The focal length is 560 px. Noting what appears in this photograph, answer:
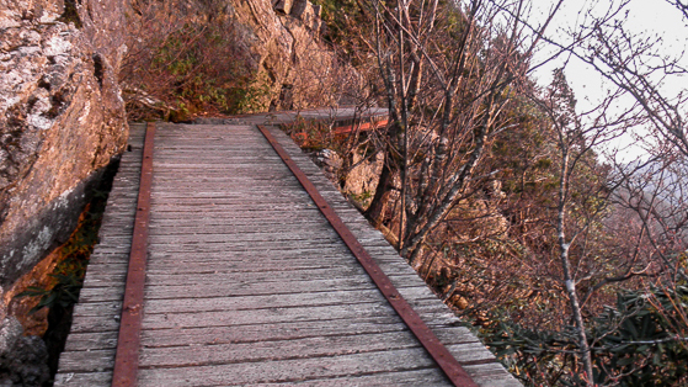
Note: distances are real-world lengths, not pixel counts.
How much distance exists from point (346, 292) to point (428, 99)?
567cm

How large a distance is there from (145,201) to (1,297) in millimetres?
1559

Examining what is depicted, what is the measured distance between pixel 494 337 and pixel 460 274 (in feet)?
12.9

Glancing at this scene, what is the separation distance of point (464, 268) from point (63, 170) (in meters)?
6.45

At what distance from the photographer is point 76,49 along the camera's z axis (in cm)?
510

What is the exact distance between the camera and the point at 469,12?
6.08m

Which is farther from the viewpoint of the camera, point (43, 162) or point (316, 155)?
point (316, 155)

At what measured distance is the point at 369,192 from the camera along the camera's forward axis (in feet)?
35.2

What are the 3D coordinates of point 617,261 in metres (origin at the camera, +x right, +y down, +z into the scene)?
(5.09, 1.27, 10.14)

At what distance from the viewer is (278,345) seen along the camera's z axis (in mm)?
2863

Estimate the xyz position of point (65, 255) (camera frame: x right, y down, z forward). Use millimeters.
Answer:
(-2521, 566, 5230)

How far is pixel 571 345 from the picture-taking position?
16.2 ft

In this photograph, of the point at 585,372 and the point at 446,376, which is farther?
the point at 585,372

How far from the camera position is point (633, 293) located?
15.1ft

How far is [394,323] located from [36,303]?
325cm

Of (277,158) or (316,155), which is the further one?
(316,155)

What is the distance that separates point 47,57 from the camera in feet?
15.3

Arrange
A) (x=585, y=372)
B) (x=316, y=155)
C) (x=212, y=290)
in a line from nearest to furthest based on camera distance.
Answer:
1. (x=212, y=290)
2. (x=585, y=372)
3. (x=316, y=155)

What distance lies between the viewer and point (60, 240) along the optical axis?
5.04 m

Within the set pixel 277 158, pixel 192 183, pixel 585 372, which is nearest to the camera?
pixel 585 372

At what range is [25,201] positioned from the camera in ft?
14.0

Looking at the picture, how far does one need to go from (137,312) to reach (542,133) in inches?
407

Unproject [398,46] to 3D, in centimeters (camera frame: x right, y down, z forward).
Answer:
(68, -182, 694)
